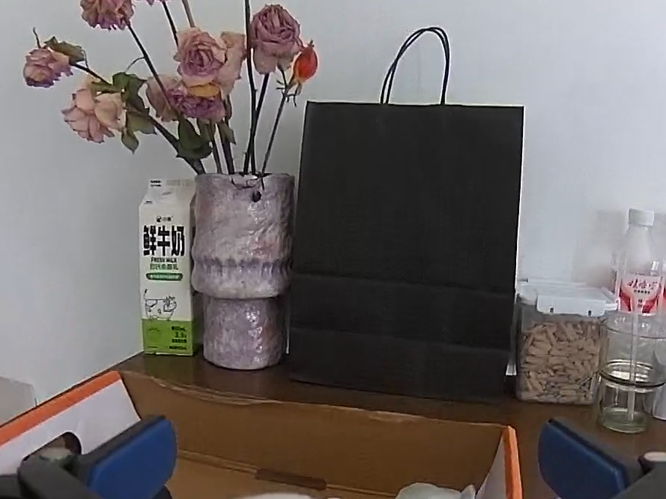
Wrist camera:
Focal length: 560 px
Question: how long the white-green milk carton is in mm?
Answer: 233

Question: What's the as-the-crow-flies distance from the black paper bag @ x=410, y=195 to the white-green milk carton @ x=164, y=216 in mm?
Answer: 320

